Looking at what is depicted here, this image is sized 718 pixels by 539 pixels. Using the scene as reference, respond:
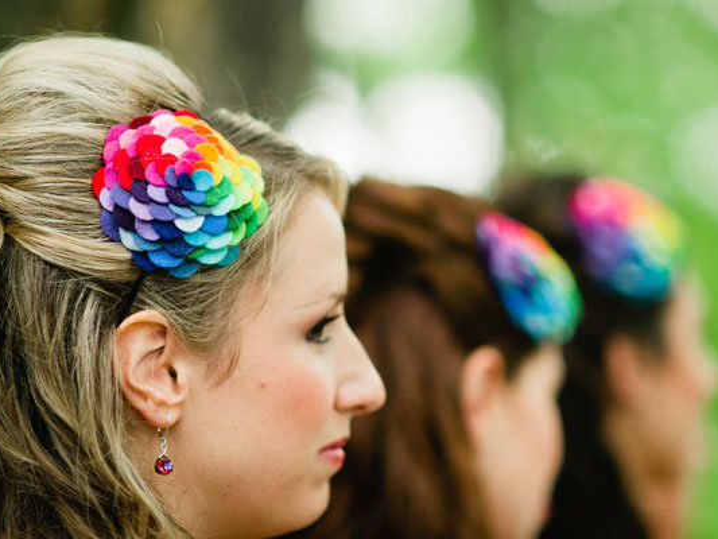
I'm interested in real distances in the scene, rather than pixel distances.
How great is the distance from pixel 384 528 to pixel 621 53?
322 inches

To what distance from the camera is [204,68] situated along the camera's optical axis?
3172 millimetres

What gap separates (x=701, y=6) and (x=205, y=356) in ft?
29.4

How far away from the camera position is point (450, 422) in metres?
2.31

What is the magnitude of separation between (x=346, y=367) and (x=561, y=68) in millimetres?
8309

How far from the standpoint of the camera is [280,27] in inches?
136

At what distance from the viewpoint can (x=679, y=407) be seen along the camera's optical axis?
3.44 metres

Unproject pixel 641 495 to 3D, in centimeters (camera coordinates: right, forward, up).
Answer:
(130, 345, -104)

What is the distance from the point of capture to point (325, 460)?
67.1 inches

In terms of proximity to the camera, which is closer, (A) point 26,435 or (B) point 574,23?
(A) point 26,435

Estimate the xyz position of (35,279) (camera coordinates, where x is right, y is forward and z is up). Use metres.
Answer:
(-0.63, 1.46, -0.02)

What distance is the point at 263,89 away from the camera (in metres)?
3.38

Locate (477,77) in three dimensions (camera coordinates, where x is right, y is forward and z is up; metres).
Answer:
(1.57, 9.94, 2.54)

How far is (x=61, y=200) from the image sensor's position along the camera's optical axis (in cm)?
147

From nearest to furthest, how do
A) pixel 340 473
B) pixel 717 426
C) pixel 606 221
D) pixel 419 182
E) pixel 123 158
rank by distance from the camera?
pixel 123 158
pixel 340 473
pixel 419 182
pixel 606 221
pixel 717 426

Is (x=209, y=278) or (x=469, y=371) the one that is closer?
(x=209, y=278)

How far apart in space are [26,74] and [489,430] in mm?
1686

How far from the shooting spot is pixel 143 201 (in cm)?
147

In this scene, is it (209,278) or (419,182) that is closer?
(209,278)

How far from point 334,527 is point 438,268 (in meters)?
0.87

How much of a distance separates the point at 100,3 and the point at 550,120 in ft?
22.6

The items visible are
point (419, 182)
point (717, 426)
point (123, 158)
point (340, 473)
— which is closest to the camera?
point (123, 158)

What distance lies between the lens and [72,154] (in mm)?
1506
